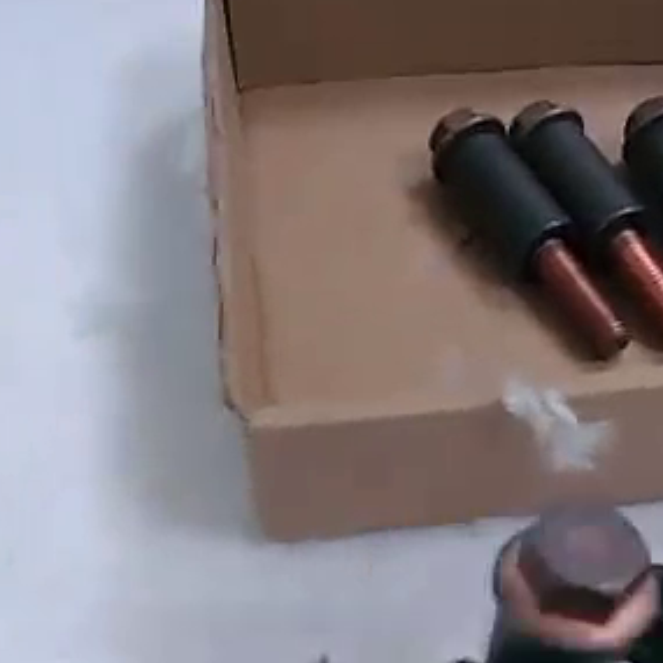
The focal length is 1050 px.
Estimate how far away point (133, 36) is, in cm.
29.4
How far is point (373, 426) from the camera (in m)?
0.175
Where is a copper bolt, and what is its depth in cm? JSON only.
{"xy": [564, 280], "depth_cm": 22.8}
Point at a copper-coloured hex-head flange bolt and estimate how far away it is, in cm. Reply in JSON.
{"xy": [501, 198], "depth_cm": 23.6}
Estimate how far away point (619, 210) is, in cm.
23.1
